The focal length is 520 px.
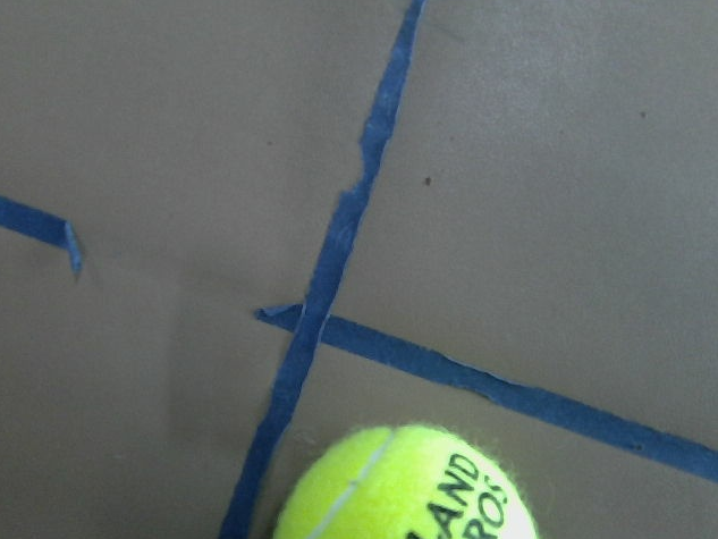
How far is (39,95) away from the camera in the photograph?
0.18 meters

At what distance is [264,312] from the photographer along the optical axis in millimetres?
176

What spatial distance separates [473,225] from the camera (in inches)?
6.85

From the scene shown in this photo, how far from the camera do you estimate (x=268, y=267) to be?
0.580 ft

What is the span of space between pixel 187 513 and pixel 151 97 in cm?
14.2

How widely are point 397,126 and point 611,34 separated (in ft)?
0.25

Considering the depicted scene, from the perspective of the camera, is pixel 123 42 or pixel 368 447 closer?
pixel 368 447

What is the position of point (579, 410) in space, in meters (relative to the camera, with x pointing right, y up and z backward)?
(0.071, -0.046, -0.171)

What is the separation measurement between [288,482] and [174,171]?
11.2 cm

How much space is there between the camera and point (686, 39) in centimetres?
17.2

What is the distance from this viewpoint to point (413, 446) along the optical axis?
0.13 metres

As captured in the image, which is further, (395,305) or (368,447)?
(395,305)

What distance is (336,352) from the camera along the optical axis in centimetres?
17.5

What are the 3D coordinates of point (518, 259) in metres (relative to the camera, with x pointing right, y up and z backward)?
(0.053, 0.003, -0.173)

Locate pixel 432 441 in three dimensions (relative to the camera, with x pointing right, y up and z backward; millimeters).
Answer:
(19, -44, -135)

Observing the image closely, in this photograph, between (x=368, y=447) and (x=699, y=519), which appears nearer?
(x=368, y=447)

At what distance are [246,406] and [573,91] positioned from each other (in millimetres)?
151

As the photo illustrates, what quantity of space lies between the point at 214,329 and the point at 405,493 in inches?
3.46

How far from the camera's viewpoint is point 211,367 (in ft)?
0.58

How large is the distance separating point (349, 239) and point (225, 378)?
2.47 inches

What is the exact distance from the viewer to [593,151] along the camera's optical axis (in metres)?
0.17
